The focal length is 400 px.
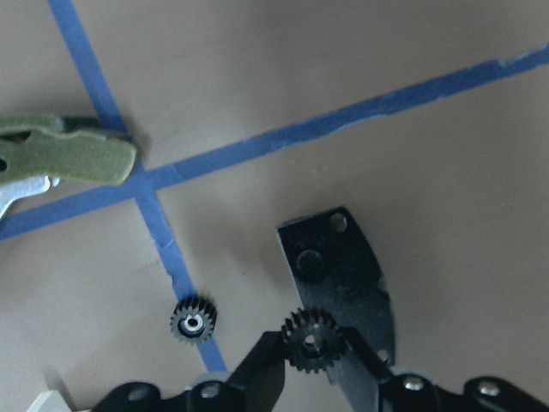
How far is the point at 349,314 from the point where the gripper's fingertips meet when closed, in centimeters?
4.2

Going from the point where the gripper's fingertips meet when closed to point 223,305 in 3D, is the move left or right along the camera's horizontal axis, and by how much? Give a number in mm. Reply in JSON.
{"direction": "left", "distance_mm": 39}

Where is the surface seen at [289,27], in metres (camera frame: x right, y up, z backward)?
(0.006, 0.079, -0.174)

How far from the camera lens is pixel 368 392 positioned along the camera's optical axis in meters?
0.110

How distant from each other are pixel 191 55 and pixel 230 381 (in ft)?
0.442

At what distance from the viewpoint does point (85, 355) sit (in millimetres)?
203

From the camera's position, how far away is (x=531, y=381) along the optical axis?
217 mm

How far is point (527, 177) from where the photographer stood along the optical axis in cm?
19.3

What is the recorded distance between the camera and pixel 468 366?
213mm

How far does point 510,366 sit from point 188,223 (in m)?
0.188

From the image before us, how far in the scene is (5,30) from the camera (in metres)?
0.170

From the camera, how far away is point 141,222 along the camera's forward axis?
0.190 meters

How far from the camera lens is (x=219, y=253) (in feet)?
0.639

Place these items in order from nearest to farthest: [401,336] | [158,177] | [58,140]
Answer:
[58,140], [158,177], [401,336]

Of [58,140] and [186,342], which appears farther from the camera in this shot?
[186,342]

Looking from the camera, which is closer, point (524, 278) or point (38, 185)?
point (38, 185)

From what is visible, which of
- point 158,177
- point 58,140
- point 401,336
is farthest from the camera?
point 401,336

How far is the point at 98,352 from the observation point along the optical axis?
0.203 m

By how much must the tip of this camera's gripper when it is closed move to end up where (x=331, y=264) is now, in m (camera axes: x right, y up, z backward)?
(0.014, 0.030, -0.030)

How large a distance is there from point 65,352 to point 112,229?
71 millimetres

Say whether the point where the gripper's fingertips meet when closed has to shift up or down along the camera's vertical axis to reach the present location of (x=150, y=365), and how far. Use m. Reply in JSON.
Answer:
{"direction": "down", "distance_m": 0.024}

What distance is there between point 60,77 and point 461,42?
179 mm

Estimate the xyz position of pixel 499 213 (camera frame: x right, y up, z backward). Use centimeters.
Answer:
(11.0, -0.3, -19.6)

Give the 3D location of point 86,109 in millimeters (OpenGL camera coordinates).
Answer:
(-85, 44, -178)

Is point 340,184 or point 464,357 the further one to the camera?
point 464,357

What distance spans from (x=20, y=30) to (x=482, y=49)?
203mm

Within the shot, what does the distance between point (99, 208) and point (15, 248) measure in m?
0.046
